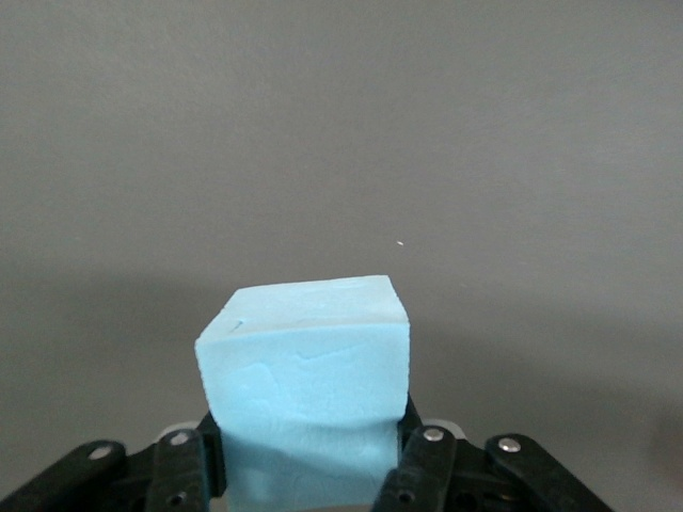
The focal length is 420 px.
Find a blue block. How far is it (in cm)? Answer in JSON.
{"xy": [302, 360], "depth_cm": 12.1}
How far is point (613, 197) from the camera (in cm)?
33.3
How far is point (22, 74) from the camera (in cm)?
31.0
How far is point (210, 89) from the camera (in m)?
0.314
